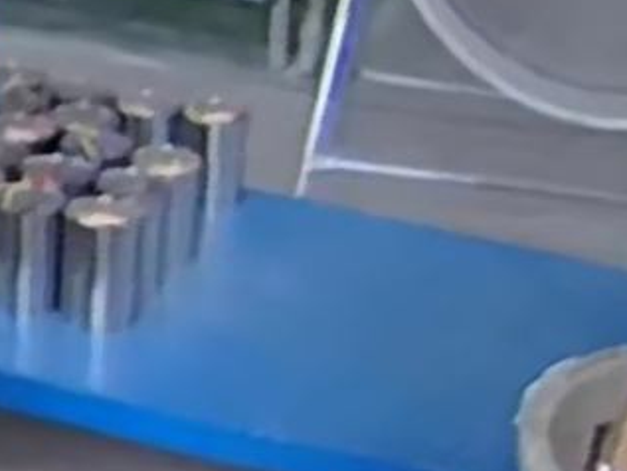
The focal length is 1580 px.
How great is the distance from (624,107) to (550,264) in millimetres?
771

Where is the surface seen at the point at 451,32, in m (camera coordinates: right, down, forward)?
(0.220, -0.320, 2.511)

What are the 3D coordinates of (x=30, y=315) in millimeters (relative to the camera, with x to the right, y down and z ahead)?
(-311, 89, 1759)

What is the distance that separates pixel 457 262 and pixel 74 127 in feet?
1.615

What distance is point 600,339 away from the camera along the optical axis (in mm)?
1846

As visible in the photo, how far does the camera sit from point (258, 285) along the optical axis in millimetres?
1866

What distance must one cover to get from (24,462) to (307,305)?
375 millimetres

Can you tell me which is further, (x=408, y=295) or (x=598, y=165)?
(x=598, y=165)

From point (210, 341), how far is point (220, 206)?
0.585ft

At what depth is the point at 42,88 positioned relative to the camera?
6.686ft

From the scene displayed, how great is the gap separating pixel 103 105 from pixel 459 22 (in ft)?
2.365

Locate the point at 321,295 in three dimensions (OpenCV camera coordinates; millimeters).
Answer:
(10, 71, 1868)

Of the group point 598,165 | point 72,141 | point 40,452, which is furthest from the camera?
point 598,165

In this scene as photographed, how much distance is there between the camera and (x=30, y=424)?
1.716 m

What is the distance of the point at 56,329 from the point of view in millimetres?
1765

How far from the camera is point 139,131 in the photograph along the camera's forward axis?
1.962 m

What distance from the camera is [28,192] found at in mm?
1791

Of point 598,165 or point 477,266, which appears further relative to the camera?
point 598,165

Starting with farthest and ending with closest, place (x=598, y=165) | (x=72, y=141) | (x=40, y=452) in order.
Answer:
(x=598, y=165)
(x=72, y=141)
(x=40, y=452)

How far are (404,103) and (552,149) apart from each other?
0.269 m

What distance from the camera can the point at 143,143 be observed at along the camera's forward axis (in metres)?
1.932

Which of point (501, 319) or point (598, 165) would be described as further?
point (598, 165)

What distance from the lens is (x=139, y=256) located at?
1784mm
